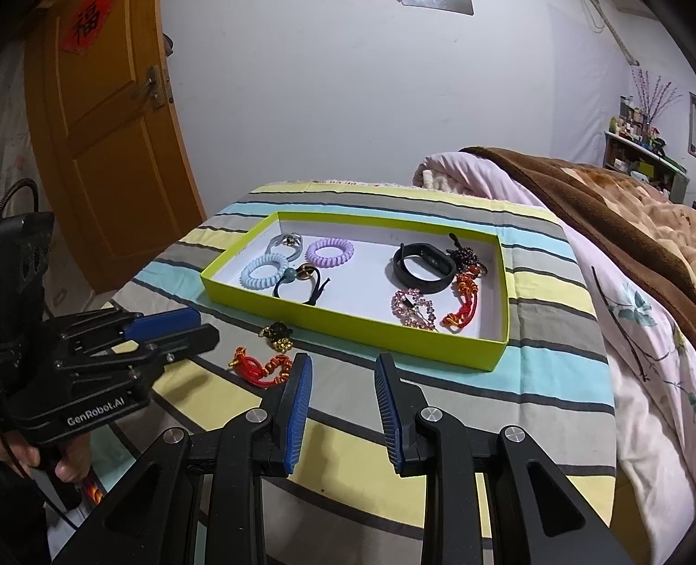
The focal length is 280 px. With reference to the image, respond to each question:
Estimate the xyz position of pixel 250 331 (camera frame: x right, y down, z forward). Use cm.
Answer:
(-8.8, 4.4, 23.8)

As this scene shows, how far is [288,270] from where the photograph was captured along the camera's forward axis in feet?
0.923

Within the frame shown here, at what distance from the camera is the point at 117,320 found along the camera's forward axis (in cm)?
14.5

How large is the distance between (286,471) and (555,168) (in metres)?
0.829

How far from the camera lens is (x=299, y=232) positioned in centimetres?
36.5

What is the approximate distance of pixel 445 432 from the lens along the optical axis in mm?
68

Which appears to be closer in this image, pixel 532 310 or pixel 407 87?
pixel 532 310

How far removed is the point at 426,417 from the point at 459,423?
10mm

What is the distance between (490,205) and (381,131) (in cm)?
102.6

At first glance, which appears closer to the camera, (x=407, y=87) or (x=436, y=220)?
(x=436, y=220)

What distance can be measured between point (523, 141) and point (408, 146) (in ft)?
2.477

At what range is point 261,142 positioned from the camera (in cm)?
118.9

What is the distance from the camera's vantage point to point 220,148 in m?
1.175

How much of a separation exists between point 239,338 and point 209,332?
0.076 m

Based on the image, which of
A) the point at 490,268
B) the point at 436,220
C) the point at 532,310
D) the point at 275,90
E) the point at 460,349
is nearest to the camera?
the point at 460,349

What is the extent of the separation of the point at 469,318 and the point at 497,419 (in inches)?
3.42

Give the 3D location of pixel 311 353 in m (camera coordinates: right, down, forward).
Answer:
(-0.029, 0.056, 0.214)

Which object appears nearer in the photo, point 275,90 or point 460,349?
point 460,349

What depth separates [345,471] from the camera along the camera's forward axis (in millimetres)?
139

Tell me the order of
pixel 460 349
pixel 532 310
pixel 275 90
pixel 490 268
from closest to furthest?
pixel 460 349, pixel 532 310, pixel 490 268, pixel 275 90

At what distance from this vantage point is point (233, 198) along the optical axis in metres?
1.347

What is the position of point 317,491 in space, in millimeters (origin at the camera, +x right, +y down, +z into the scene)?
(-17, 122, 129)

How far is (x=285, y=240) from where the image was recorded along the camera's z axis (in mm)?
354
